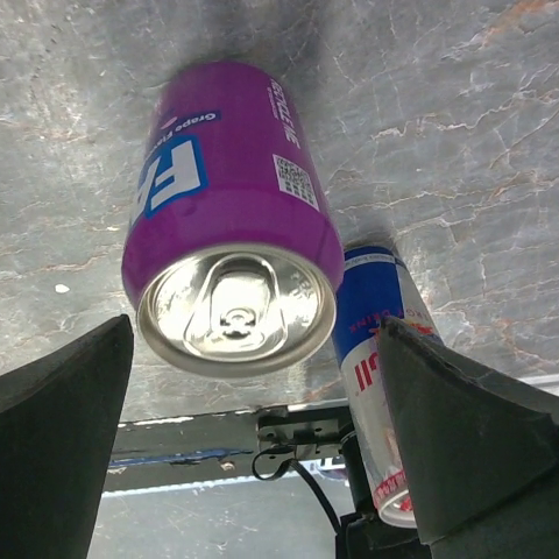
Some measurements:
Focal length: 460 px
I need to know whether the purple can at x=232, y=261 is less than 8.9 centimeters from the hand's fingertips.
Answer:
yes
